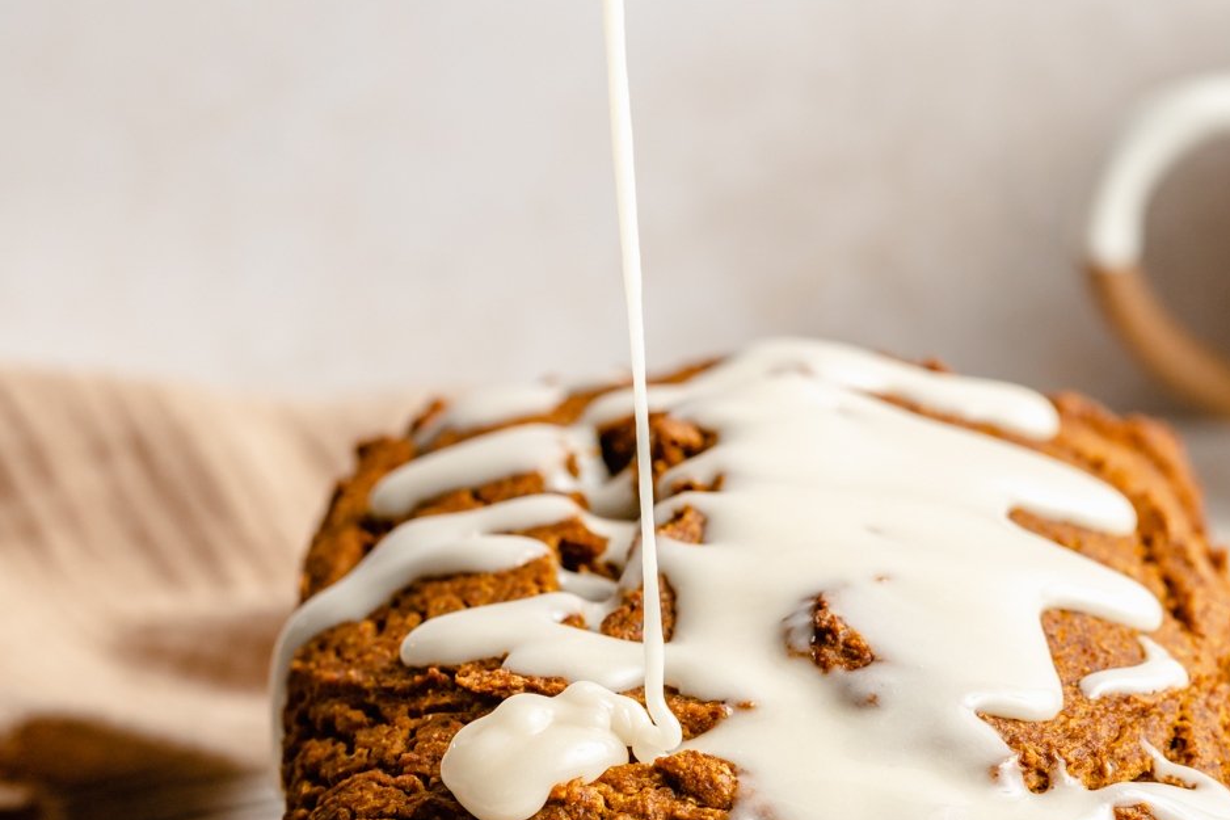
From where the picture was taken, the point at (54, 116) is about 68.5 cm away.
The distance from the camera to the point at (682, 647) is 44.7 cm.
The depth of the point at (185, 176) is 70.0 cm.
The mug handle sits 69.4 cm from the camera.
